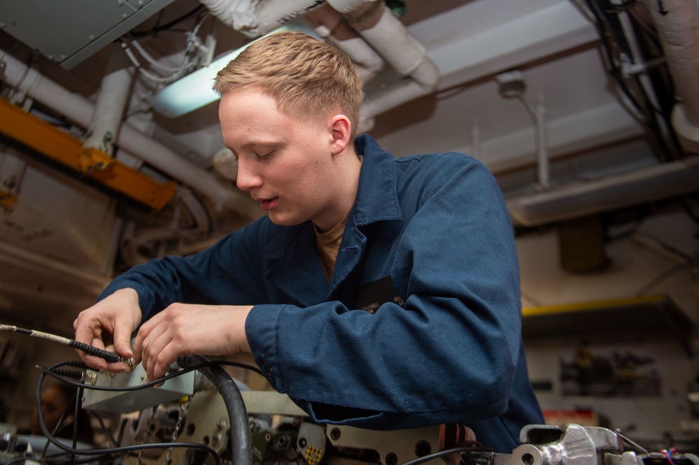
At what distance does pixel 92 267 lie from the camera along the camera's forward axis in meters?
3.94

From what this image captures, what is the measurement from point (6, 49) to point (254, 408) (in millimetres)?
1990

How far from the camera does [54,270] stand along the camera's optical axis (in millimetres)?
3686

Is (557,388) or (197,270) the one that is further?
(557,388)

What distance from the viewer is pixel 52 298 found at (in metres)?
3.86

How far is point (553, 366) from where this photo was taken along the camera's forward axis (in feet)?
12.7

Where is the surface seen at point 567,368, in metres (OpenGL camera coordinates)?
(1.57, -0.98, -3.78)

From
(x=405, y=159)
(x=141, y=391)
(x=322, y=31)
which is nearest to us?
(x=141, y=391)

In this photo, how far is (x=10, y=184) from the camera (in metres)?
2.89

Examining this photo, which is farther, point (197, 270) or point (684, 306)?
point (684, 306)

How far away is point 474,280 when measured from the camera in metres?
0.81

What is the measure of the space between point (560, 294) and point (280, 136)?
3.45 m

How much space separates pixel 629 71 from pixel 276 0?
163 centimetres

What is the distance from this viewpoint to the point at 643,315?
125 inches

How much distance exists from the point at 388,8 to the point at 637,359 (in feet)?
9.27

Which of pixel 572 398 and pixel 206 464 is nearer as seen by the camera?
pixel 206 464

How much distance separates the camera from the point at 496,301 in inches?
31.9

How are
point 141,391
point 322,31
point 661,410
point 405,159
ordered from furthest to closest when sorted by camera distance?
1. point 661,410
2. point 322,31
3. point 405,159
4. point 141,391

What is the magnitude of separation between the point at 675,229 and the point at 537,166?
3.40 feet

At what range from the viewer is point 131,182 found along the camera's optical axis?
3.41m

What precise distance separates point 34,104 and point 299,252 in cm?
218

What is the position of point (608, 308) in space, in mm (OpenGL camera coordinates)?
(1523, -449, -3094)

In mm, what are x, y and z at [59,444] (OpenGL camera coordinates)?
(-534, -390, -967)
